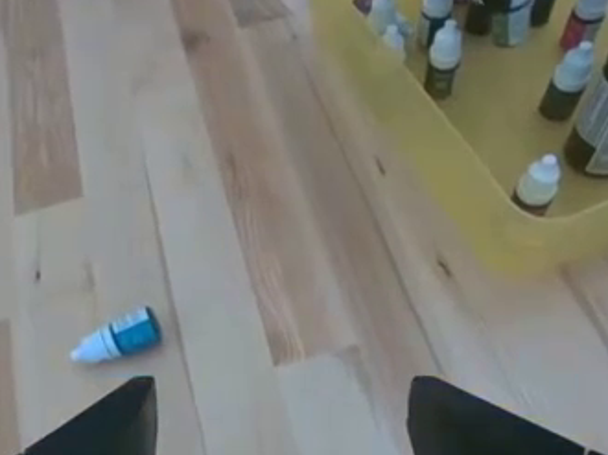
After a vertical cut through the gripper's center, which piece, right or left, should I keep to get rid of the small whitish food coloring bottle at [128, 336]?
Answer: Right
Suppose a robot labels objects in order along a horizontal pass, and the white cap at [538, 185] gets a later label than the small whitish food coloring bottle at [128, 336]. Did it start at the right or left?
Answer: Left
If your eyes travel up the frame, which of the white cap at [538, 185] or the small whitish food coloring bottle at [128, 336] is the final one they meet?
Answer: The white cap
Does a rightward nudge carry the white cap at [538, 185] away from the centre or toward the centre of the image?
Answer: Away from the centre
